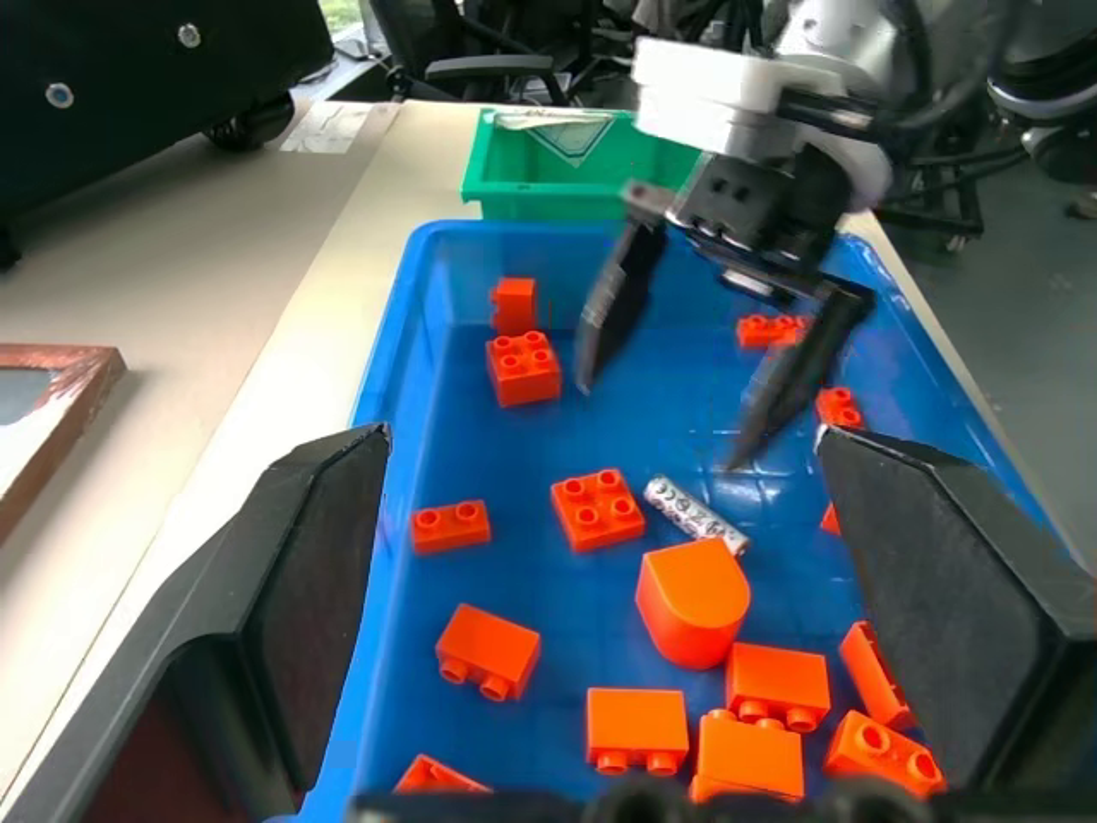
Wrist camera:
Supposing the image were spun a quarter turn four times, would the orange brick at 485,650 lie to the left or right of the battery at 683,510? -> left
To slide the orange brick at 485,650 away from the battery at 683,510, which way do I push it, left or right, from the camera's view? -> left
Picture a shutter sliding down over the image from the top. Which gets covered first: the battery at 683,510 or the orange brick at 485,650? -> the battery
